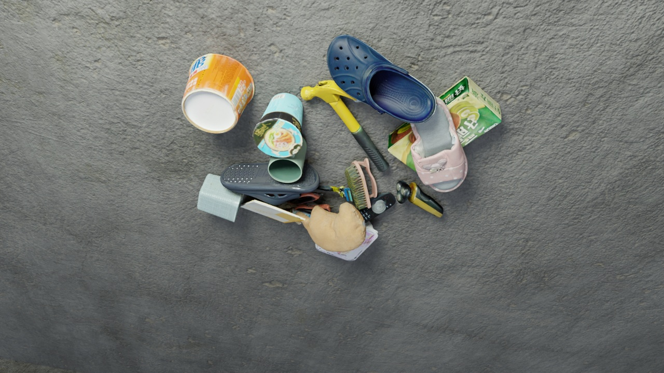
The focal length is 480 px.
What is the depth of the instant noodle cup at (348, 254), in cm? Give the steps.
Opposite edges: (321, 252), (376, 230)
Actual span parallel to the image plane ≈ 17.5 cm
Span in pixels = sqrt((376 - 321)^2 + (252 - 230)^2) = 59 px
Depth = focal length * actual span / span in pixels = 480 * 17.5 / 59 = 142.4 cm
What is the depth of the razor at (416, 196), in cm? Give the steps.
Opposite edges: (396, 191), (442, 208)
Actual span parallel to the image plane ≈ 13.3 cm
Span in pixels = sqrt((442 - 396)^2 + (208 - 191)^2) = 49 px
Depth = focal length * actual span / span in pixels = 480 * 13.3 / 49 = 130.3 cm
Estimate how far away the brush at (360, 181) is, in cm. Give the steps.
Opposite edges: (354, 160), (370, 208)
Actual span parallel to the image plane ≈ 13.0 cm
Span in pixels = sqrt((370 - 354)^2 + (208 - 160)^2) = 51 px
Depth = focal length * actual span / span in pixels = 480 * 13.0 / 51 = 122.4 cm
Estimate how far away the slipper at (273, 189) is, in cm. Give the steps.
Opposite edges: (221, 182), (319, 185)
Actual span parallel to the image plane ≈ 25.6 cm
Span in pixels = sqrt((319 - 221)^2 + (185 - 182)^2) = 98 px
Depth = focal length * actual span / span in pixels = 480 * 25.6 / 98 = 125.4 cm
